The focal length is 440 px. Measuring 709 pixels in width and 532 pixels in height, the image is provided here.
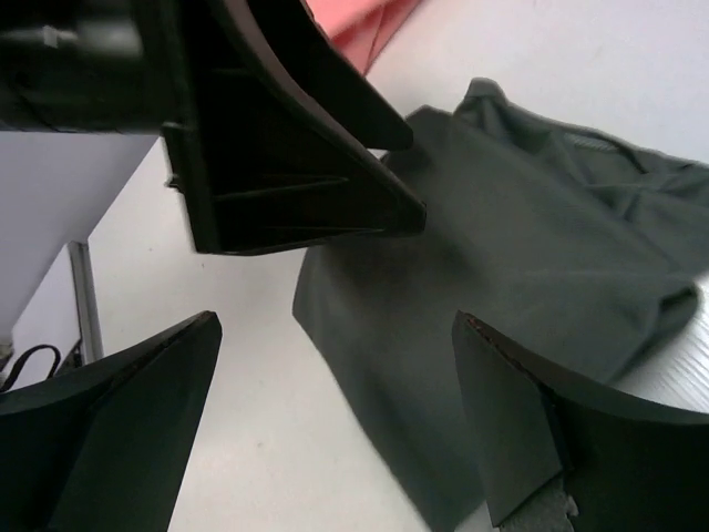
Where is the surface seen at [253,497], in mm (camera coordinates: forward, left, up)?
(341, 81, -178)

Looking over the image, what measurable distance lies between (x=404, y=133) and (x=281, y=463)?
255mm

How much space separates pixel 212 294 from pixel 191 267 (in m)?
0.06

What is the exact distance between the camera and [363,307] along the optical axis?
0.29 metres

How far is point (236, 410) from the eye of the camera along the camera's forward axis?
1.228 ft

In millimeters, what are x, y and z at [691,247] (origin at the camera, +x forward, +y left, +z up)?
(198, -156, 12)

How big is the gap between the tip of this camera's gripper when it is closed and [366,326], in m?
0.14

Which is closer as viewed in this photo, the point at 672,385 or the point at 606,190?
the point at 672,385

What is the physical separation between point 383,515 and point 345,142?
9.21 inches

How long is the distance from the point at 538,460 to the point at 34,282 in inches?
33.48

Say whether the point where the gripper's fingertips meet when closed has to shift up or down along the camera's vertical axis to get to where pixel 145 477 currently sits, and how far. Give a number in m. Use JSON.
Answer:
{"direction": "down", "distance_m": 0.029}

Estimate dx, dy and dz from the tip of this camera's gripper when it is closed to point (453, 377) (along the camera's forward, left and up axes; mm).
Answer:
(100, -63, -44)

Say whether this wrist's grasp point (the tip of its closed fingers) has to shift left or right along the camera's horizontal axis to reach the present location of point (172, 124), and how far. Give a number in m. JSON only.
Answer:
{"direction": "left", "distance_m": 0.047}

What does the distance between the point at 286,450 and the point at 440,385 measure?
0.15m

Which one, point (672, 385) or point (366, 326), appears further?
point (366, 326)

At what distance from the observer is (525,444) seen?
0.289ft

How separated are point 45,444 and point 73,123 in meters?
0.15

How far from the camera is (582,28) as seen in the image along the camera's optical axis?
0.879ft

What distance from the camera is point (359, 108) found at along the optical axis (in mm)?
229

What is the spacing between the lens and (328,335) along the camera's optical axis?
0.31 m

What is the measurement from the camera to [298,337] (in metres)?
0.35

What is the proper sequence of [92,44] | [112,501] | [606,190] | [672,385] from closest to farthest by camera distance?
1. [112,501]
2. [92,44]
3. [672,385]
4. [606,190]

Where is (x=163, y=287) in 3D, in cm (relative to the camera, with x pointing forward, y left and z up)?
(49.6, 22.0, -1.7)

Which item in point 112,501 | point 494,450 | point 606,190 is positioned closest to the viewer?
point 112,501

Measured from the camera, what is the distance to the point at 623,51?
0.25 meters

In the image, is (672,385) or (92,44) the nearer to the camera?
(92,44)

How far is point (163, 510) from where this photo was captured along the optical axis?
10.6 cm
